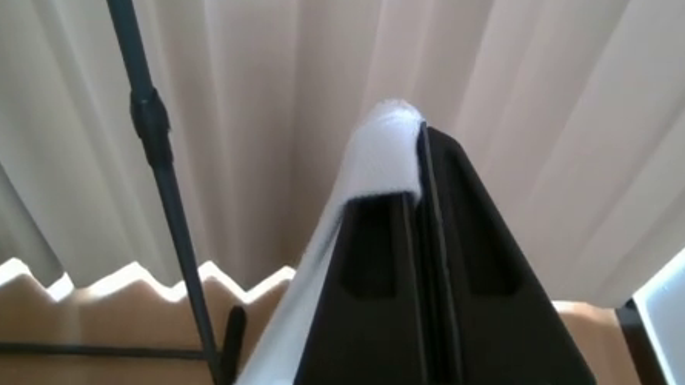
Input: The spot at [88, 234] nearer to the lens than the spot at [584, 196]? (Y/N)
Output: N
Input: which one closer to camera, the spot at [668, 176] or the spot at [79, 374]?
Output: the spot at [668, 176]
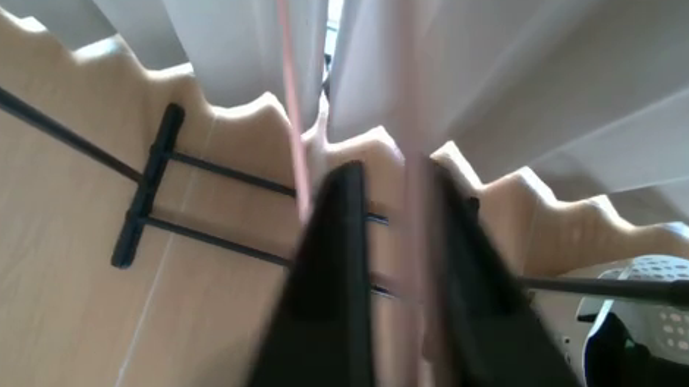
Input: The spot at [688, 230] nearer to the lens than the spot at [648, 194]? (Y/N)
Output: N
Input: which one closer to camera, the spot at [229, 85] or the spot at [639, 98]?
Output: the spot at [639, 98]
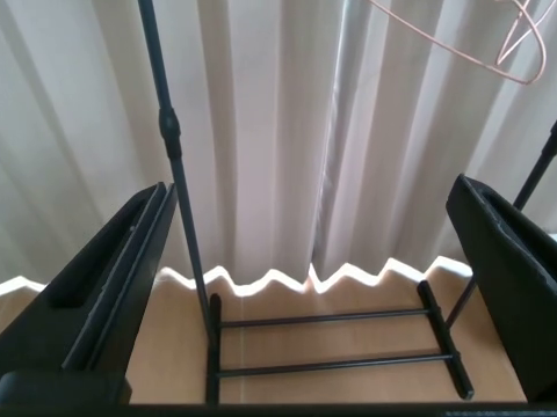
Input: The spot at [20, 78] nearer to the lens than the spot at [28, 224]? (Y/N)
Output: Y
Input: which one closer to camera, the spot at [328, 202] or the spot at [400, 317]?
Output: the spot at [328, 202]
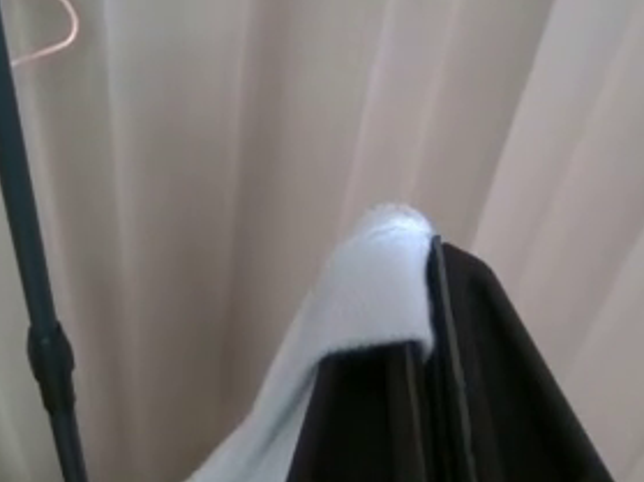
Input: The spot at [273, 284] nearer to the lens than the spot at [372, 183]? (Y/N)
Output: N
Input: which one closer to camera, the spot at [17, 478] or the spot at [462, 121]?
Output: the spot at [462, 121]
